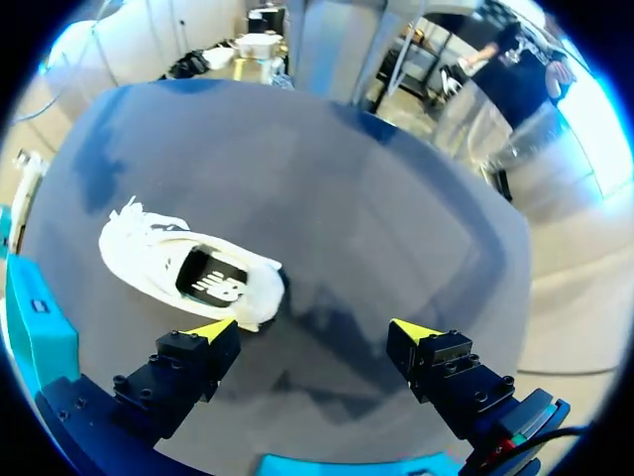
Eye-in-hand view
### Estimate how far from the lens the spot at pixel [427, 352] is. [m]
0.06 m

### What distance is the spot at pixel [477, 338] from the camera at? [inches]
11 in

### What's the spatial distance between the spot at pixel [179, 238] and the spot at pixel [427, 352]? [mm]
203 mm

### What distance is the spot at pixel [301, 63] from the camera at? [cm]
54 cm

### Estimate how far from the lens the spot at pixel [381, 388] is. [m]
0.24 m

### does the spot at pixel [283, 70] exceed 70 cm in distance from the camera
Yes

